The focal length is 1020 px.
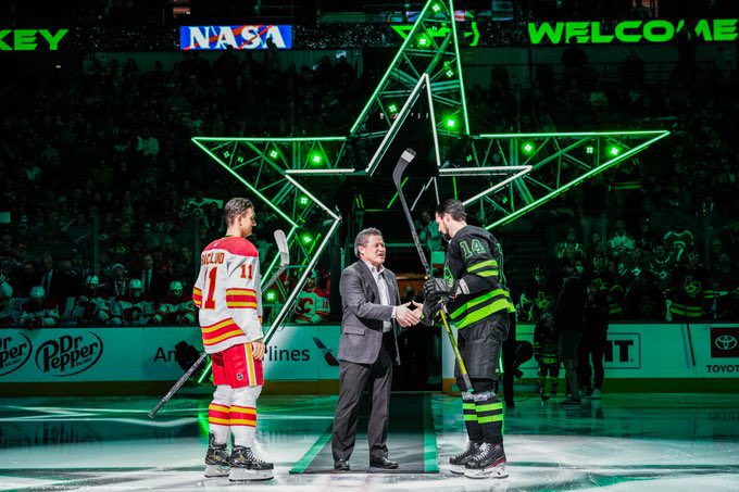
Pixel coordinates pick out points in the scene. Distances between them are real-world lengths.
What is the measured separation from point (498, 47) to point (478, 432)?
847 inches

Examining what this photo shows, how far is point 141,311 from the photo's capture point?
1794cm

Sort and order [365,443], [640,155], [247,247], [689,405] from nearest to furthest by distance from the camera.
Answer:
[247,247], [365,443], [689,405], [640,155]

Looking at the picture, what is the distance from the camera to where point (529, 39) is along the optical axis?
27125mm

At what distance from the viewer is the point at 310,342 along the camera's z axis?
17.5 meters

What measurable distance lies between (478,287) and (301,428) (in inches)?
179

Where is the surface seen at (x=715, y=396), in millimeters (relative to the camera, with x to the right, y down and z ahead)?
(5664, 2472, 16656)

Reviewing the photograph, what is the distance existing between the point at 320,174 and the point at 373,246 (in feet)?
22.0

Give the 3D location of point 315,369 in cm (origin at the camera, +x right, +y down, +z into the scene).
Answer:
(-92, 212, 1744)

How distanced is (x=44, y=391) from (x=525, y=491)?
12.1m

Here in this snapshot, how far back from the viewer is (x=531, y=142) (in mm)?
15727

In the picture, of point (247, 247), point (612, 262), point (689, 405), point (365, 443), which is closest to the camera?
point (247, 247)

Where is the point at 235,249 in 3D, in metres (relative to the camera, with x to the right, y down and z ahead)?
(-1.08, 0.03, 8.20)

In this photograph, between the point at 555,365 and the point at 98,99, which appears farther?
the point at 98,99

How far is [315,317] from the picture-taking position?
17.8 meters

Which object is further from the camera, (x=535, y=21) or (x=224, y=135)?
(x=535, y=21)

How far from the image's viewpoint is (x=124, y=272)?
18.2 meters

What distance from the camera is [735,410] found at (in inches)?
561

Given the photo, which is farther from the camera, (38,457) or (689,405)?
(689,405)

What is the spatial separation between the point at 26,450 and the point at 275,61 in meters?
18.7

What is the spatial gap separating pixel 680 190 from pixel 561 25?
9.68 meters

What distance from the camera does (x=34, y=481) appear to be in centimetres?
812

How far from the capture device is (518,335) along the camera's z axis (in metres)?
17.3
